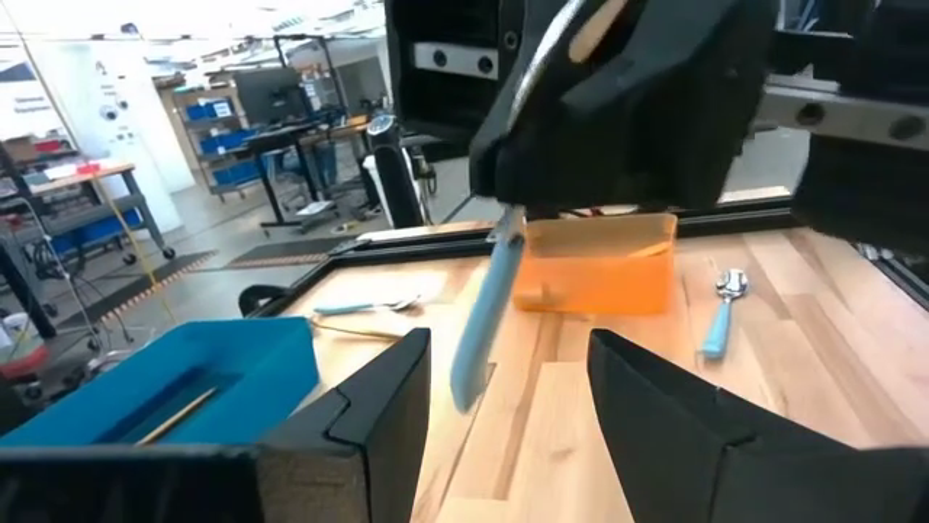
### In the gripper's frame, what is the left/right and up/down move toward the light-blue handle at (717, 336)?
right by 20.6 cm; down by 14.2 cm

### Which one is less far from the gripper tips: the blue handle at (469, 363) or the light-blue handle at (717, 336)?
blue handle

